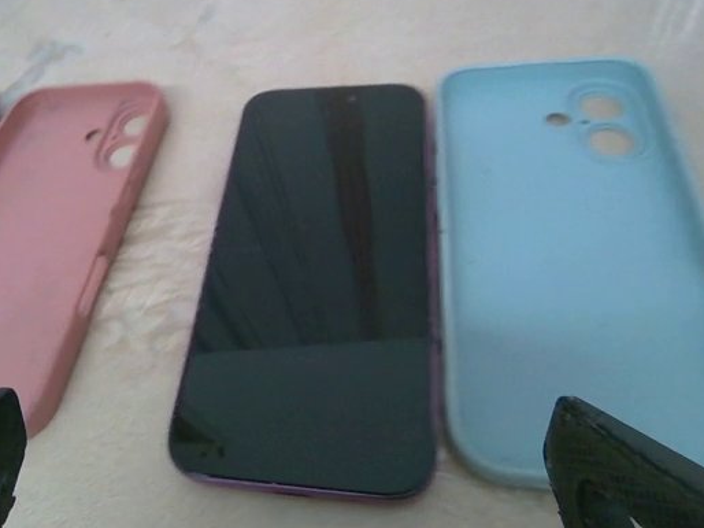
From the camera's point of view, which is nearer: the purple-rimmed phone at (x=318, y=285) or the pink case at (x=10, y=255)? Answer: The purple-rimmed phone.
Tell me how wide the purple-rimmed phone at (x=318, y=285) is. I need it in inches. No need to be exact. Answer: 3 in.
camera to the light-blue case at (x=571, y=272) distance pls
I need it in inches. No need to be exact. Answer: 6 in.
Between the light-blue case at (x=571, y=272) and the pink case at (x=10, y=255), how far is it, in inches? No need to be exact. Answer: 8 in.
